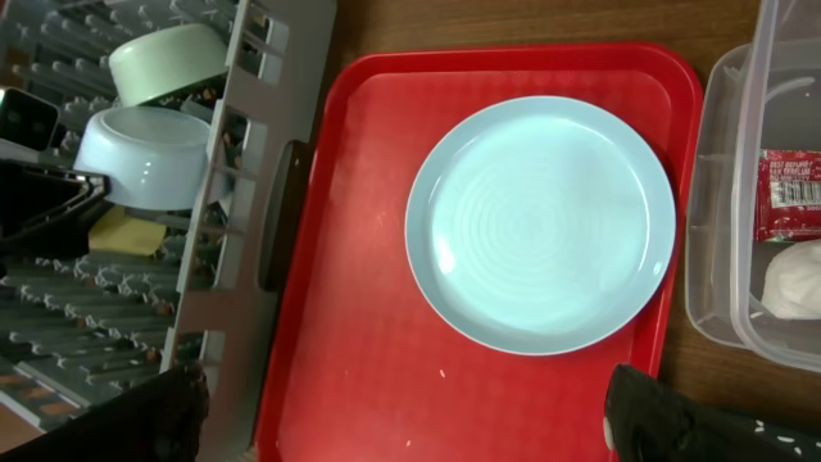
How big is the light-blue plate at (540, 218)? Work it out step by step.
Actual size ≈ 18.6 cm
Edge pixels: (446, 320), (634, 131)
Size in pixels = √((634 − 446)² + (320 − 131)²) = 267 px
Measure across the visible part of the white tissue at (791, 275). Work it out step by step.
Actual size ≈ 3.8 cm
Edge pixels: (791, 247), (791, 318)
Size in pixels = 318 − 247 = 71 px
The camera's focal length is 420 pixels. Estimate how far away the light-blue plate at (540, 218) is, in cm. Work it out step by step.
Distance from the camera = focal length × actual size / size in pixels = 420 × 18.6 / 267 = 29.3 cm
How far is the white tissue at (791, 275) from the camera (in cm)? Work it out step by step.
Distance from the camera = focal length × actual size / size in pixels = 420 × 3.8 / 71 = 22.5 cm
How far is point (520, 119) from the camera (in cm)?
31.6
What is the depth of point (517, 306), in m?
0.303
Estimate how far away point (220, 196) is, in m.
0.349
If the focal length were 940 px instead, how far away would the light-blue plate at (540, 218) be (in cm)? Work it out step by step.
Distance from the camera = focal length × actual size / size in pixels = 940 × 18.6 / 267 = 65.5 cm
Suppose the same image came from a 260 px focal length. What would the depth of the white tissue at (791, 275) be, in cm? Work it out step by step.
Distance from the camera = focal length × actual size / size in pixels = 260 × 3.8 / 71 = 13.9 cm
